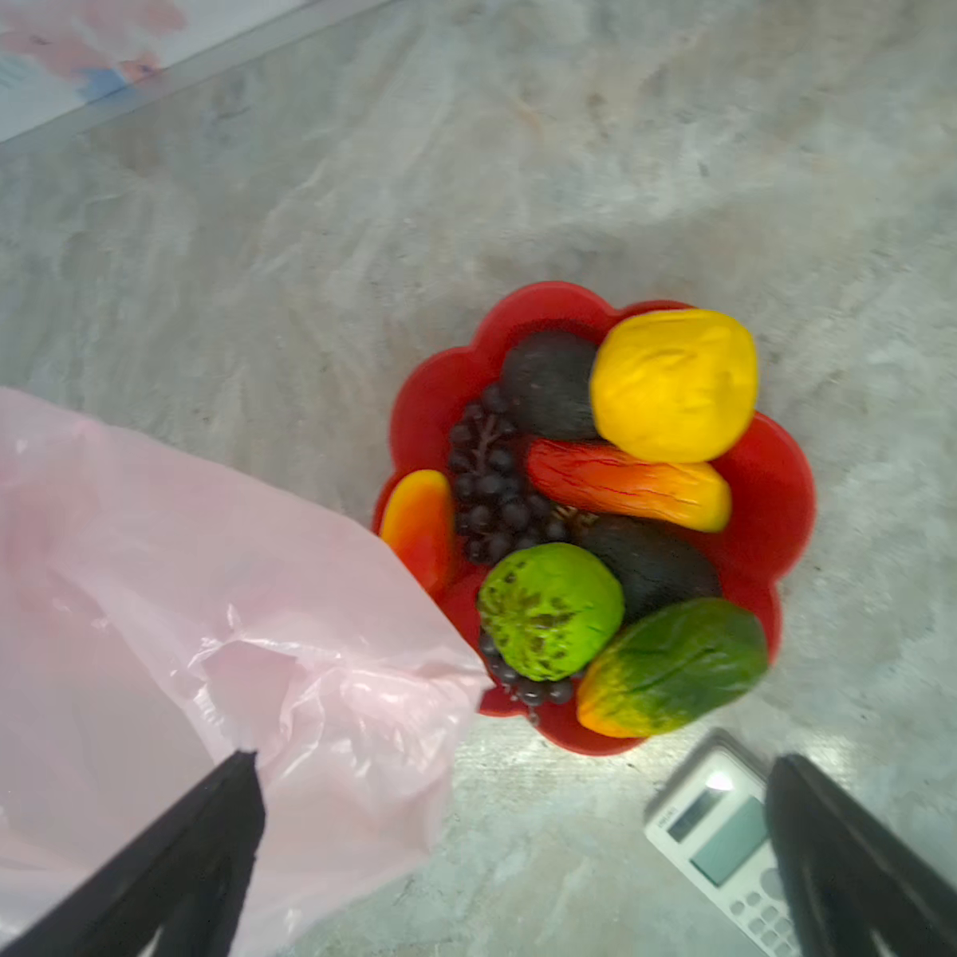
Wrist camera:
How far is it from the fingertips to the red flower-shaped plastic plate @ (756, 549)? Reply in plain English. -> The separation between the fingertips and the red flower-shaped plastic plate @ (756, 549) measures 24.3 cm.
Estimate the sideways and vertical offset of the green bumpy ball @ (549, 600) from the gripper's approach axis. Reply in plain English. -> The sideways and vertical offset from the gripper's axis to the green bumpy ball @ (549, 600) is 1.8 cm right and 7.4 cm down.
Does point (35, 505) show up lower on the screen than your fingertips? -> No.
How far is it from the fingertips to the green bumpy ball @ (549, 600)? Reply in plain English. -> The separation between the fingertips and the green bumpy ball @ (549, 600) measures 15.9 cm.
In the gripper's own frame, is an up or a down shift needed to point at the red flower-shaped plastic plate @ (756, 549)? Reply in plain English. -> For pointing at the red flower-shaped plastic plate @ (756, 549), the required vertical shift in the gripper's own frame is down.
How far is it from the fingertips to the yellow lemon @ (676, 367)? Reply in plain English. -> The separation between the fingertips and the yellow lemon @ (676, 367) measures 19.1 cm.
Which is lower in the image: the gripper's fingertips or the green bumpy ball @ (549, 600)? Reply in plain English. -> The gripper's fingertips are lower in the image.
